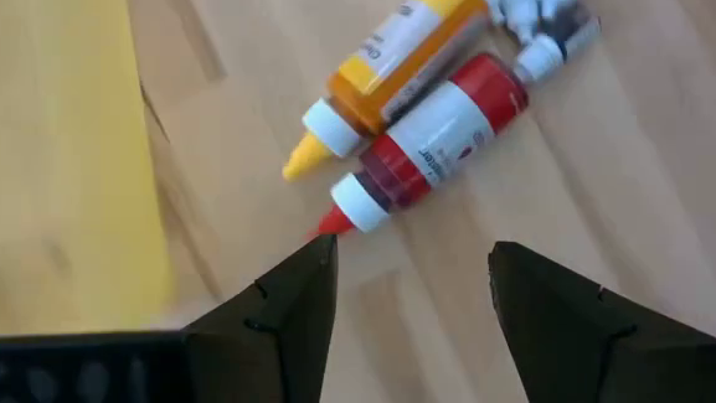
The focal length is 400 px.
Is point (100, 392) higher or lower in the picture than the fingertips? Lower.
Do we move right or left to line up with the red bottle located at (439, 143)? Right.
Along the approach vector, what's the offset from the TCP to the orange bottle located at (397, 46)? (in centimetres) 8.6 cm.
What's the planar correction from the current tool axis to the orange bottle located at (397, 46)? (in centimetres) Left: 0.4 cm; up: 5.2 cm.
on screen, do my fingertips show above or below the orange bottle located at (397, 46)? Below.
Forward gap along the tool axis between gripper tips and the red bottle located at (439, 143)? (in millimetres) 73 mm.
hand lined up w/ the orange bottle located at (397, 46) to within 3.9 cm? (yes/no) No.
